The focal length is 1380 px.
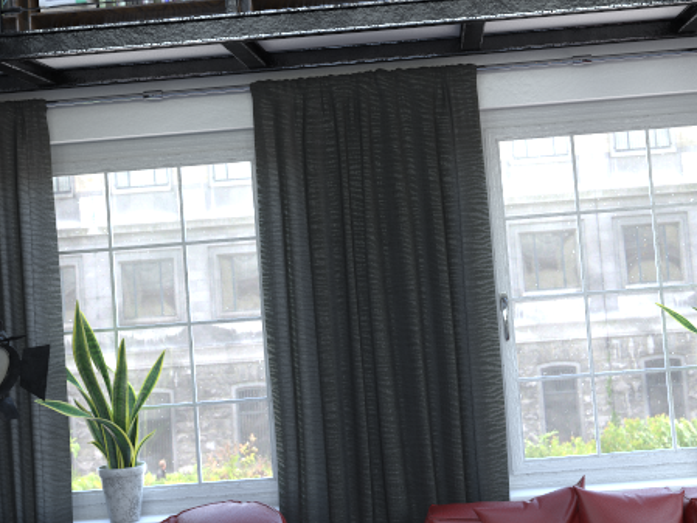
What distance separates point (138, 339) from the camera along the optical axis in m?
5.97

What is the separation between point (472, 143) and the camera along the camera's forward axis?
5616 millimetres

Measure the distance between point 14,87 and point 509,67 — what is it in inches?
81.8

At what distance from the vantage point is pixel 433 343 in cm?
564

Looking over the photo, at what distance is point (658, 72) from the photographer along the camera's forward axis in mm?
5649

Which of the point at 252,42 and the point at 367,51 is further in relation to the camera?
the point at 367,51

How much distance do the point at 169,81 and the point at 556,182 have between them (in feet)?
5.56

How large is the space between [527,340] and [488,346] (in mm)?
295

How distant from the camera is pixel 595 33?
18.4 feet

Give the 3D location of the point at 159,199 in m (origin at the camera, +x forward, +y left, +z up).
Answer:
(5.95, 0.82, 0.27)

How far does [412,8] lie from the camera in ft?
15.7

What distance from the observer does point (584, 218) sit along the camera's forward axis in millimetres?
5825

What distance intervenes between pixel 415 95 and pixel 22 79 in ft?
5.22

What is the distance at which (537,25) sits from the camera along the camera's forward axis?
5.51 metres

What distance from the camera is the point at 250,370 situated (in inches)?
234

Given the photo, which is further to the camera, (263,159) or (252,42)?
(263,159)

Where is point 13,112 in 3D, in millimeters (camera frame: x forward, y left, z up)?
(5745, 1397, 623)

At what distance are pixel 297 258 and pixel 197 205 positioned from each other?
0.58 meters

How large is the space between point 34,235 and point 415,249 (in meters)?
1.57

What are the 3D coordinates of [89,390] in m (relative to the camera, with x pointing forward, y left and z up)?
(5.70, 1.06, -0.52)
